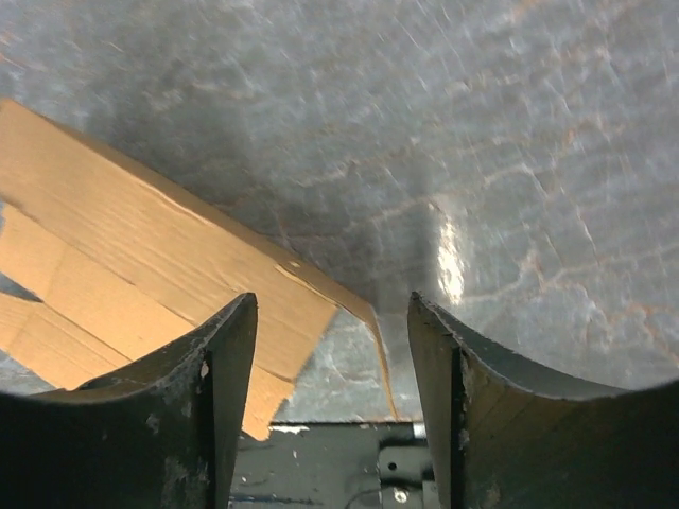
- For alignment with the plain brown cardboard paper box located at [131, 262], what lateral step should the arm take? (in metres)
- 0.103 metres to the left.
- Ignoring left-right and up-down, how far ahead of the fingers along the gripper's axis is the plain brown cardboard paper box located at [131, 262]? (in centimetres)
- 5.2 centimetres.
